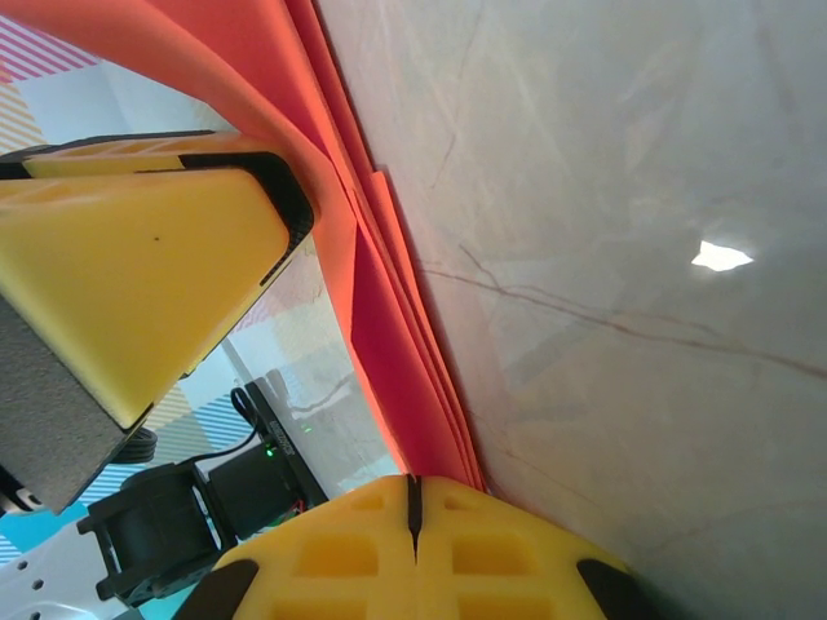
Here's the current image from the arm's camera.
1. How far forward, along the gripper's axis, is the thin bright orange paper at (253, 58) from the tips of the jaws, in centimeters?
1.6 centimeters
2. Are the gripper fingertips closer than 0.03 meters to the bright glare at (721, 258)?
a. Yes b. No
b
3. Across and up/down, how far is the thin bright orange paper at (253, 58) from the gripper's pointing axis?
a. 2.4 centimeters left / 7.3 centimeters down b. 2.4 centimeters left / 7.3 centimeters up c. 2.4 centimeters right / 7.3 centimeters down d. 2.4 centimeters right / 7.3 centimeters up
b
